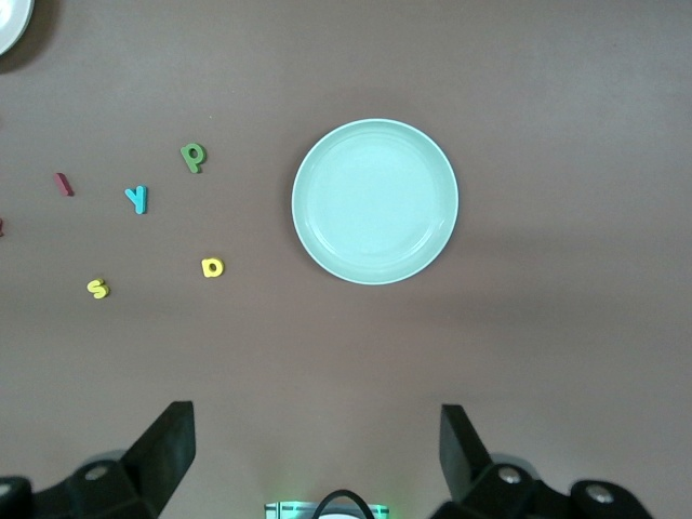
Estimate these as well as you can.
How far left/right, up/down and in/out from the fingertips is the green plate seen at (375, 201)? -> That's 4.8 cm right, 9.1 cm up and 36.6 cm forward.
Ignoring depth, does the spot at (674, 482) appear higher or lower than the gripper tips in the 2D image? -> In the 2D image, the spot at (674, 482) appears lower than the gripper tips.
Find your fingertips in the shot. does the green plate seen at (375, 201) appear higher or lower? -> The green plate seen at (375, 201) is higher in the shot.
